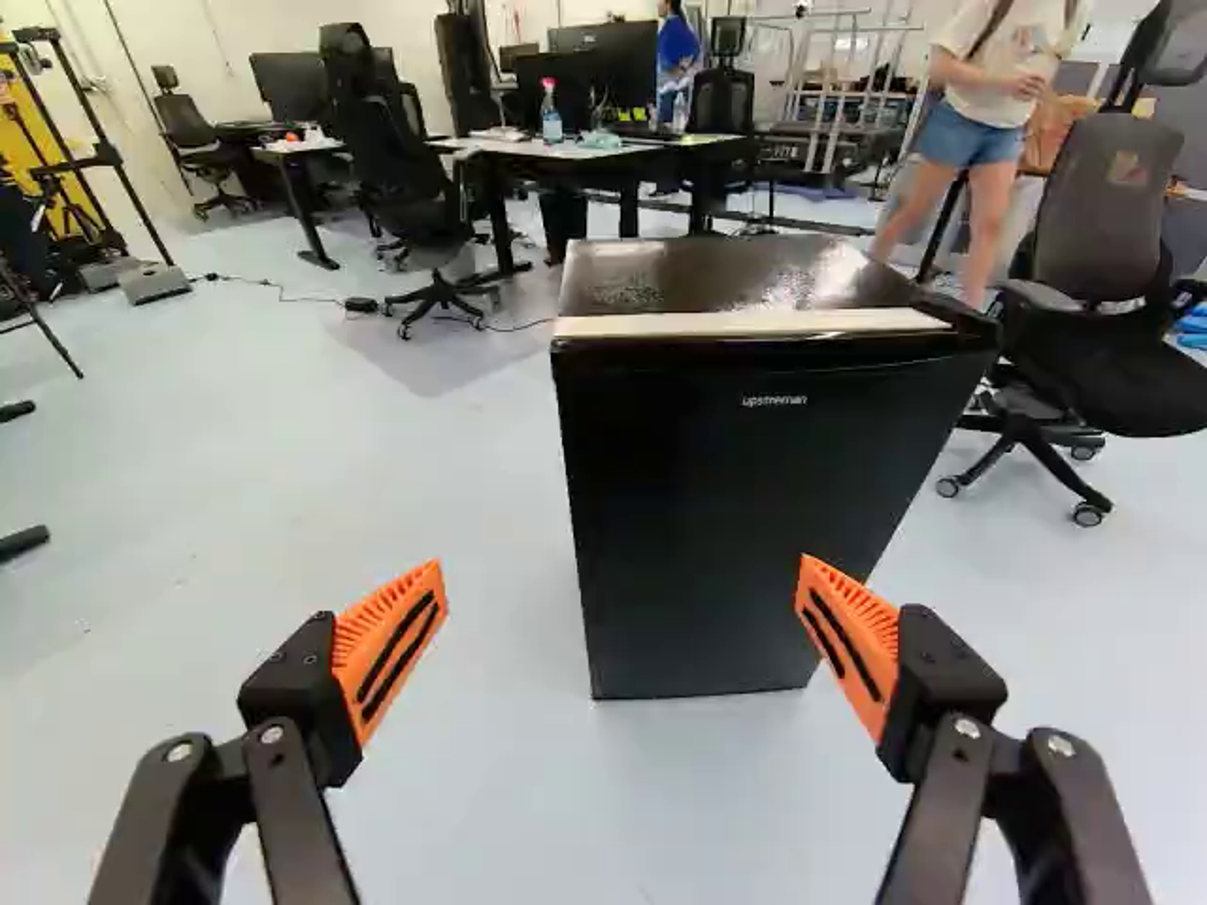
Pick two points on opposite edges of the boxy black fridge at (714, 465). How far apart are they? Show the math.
Physical size: about 45.1 cm
Edges: (566, 471), (935, 458)
Size in pixels = sqrt((935 - 566)^2 + (471 - 458)^2) = 369 px
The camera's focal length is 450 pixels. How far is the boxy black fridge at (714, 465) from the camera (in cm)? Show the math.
Depth = focal length * physical size / size in pixels = 450 * 45.1 / 369 = 55.0 cm
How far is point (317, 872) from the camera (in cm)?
7.9
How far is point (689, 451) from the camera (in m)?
0.524
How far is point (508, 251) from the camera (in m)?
2.871
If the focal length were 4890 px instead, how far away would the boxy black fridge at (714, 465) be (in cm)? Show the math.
Depth = focal length * physical size / size in pixels = 4890 * 45.1 / 369 = 597.7 cm
